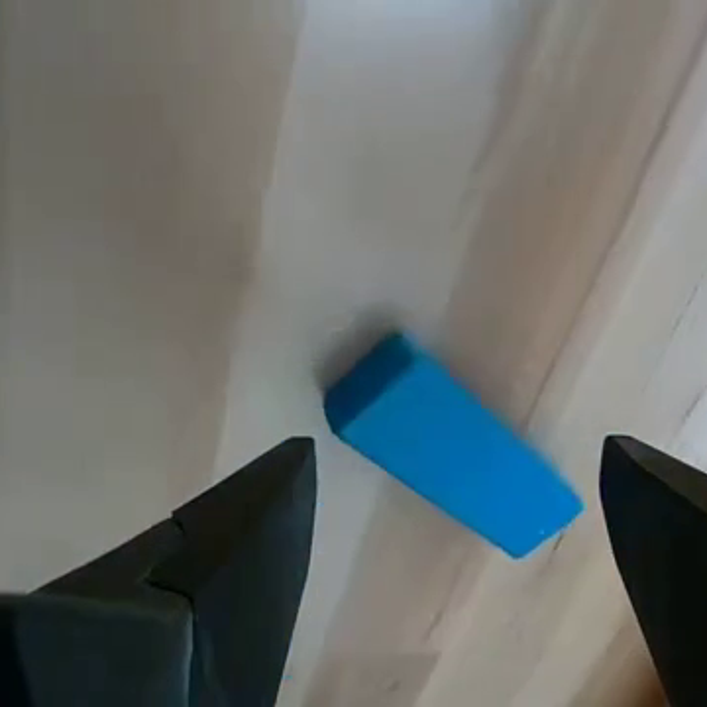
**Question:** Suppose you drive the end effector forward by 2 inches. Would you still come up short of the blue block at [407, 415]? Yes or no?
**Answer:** no

